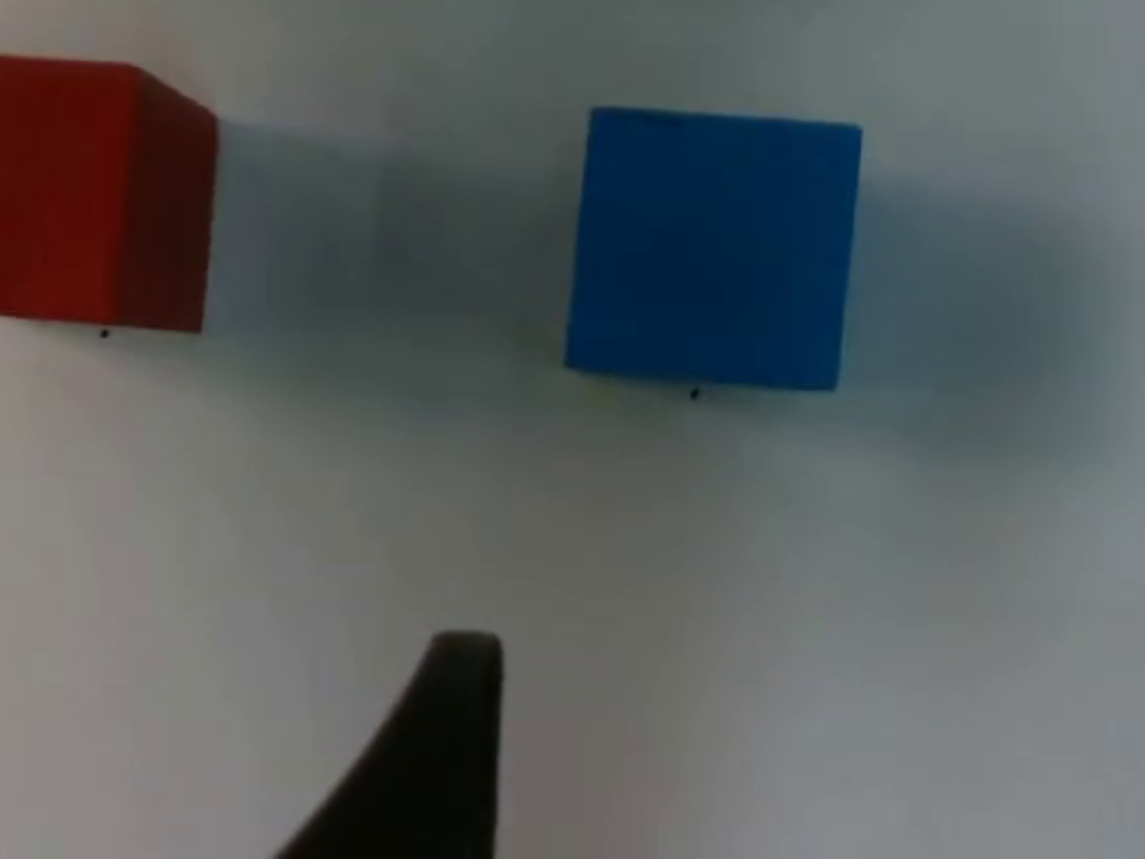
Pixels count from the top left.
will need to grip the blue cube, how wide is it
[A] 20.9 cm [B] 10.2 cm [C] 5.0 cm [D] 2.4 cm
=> [C] 5.0 cm
